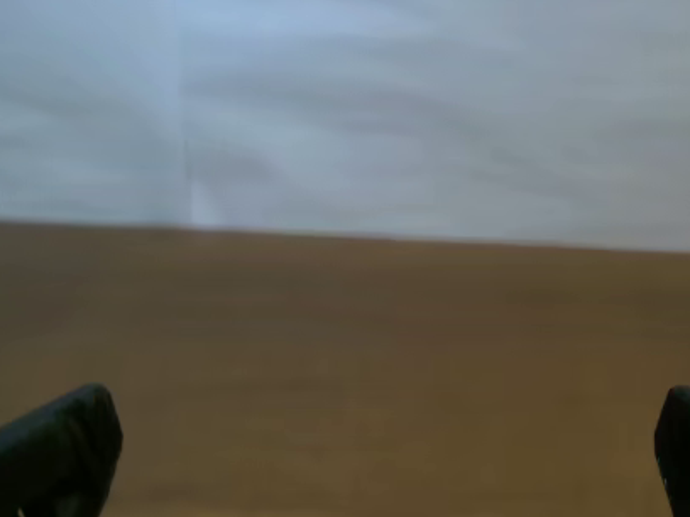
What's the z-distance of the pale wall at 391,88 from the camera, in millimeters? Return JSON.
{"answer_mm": 571}
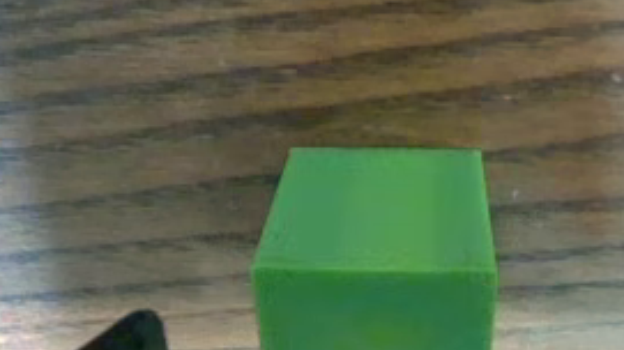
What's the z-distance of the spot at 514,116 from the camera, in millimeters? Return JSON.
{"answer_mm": 95}
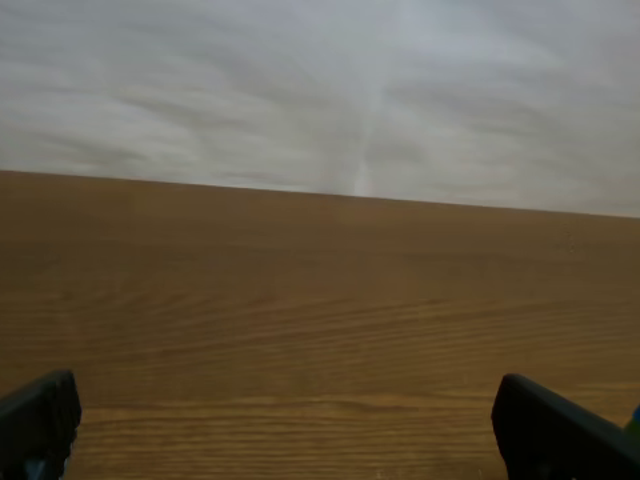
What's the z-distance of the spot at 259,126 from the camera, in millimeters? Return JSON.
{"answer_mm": 597}
